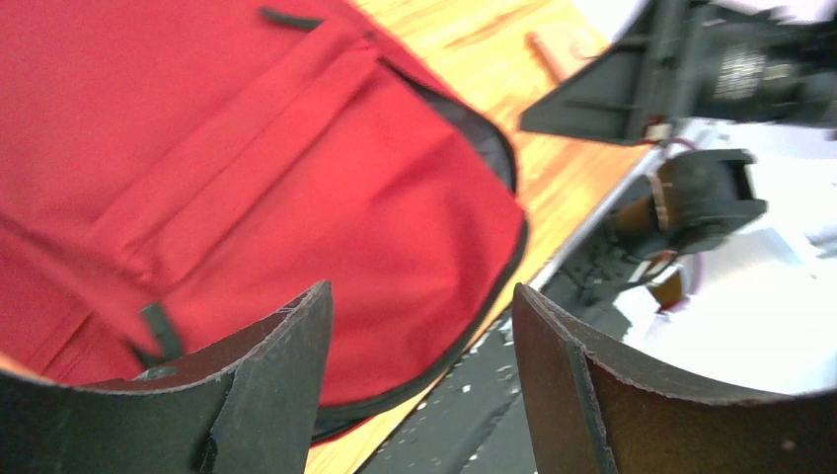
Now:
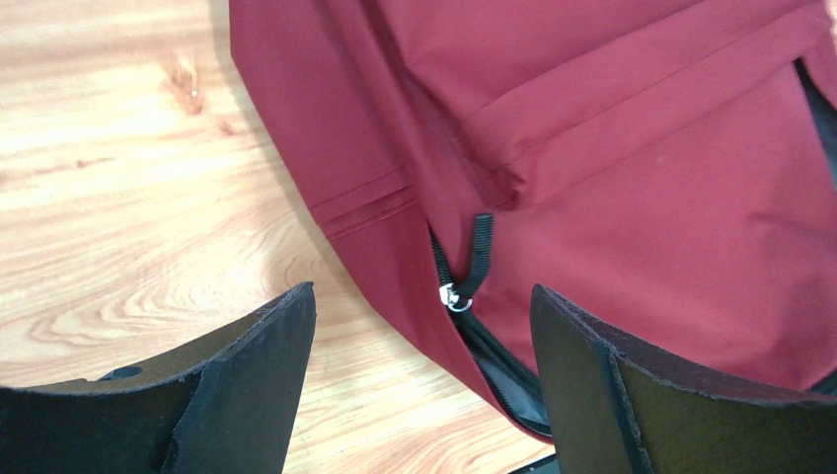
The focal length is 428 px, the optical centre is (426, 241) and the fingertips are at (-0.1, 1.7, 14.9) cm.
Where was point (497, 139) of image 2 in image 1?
[107, 252]
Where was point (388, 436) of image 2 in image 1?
out of view
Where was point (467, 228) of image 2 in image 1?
[147, 321]
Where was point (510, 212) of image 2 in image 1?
[173, 293]
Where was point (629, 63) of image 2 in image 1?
[208, 149]
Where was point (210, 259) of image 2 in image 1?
out of view
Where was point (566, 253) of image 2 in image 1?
[244, 299]
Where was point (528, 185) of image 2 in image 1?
[150, 273]
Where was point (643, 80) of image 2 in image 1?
[226, 155]
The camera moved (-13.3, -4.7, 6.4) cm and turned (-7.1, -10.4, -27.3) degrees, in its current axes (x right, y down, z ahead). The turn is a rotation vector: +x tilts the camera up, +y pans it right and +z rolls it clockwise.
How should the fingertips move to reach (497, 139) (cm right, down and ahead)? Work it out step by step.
Same point in image 1: (107, 252)
Lens distortion: small
Without the rotation = (107, 252) rotated by (7.1, 10.4, 27.3) degrees = (245, 83)
Shift in x = 245 - 497 = -252 px
Pixels from centre = 245 - 426 = -181 px
Depth = (focal length * move right - pixels from centre * move ahead) / shift = (428 * (-13.3) - (-181) * 6.4) / (-252) = (-5692.4 - (-1158.4)) / (-252) = -4534 / (-252) = 18.0 cm
Right of the camera = (x - centre x) * depth / focal length = (497 - 426) * 18.0 / 428 = 3.0 cm
Down from the camera = (y - centre y) * depth / focal length = (139 - 241) * 18.0 / 428 = -4.3 cm
From the fingertips = (right, down, depth) - fingertips = (3.0, -4.3, 18.0) - (-0.1, 1.7, 14.9) = (3.1, -6.0, 3.1) cm
Between the fingers? no
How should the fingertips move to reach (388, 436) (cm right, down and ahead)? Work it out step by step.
Same point in image 1: out of view, so can't triangulate
Estimated depth: about 26.5 cm
Right of the camera = (x - centre x) * depth / focal length = (388 - 426) * 26.5 / 428 = -2.4 cm
Down from the camera = (y - centre y) * depth / focal length = (436 - 241) * 26.5 / 428 = 12.1 cm
From the fingertips = (right, down, depth) - fingertips = (-2.4, 12.1, 26.5) - (-0.1, 1.7, 14.9) = (-2.3, 10.4, 11.6) cm
Between the fingers? no
